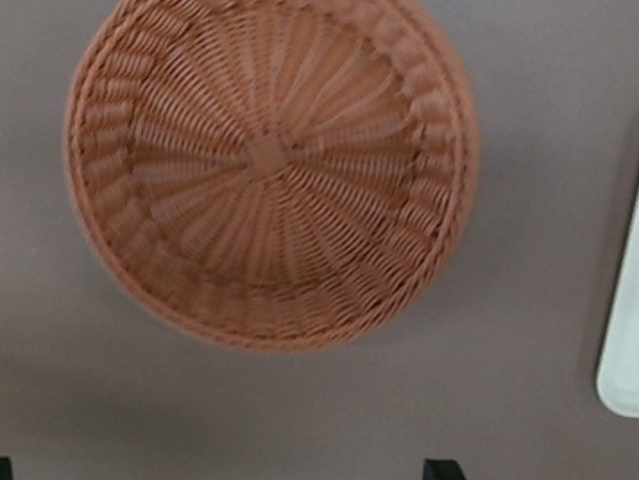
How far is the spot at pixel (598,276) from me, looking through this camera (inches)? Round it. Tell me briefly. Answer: The depth of the spot at pixel (598,276) is 22 in.
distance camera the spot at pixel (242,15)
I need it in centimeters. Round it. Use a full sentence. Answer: The camera is separated from the spot at pixel (242,15) by 50 cm.
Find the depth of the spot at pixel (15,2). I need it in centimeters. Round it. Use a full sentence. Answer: From the lens, the spot at pixel (15,2) is about 51 cm away.
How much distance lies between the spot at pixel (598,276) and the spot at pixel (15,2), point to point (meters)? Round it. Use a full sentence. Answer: The spot at pixel (15,2) lies at a distance from the spot at pixel (598,276) of about 0.50 m.
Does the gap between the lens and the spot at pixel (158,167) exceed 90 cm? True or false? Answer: False.
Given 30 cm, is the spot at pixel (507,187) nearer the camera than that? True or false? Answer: False.
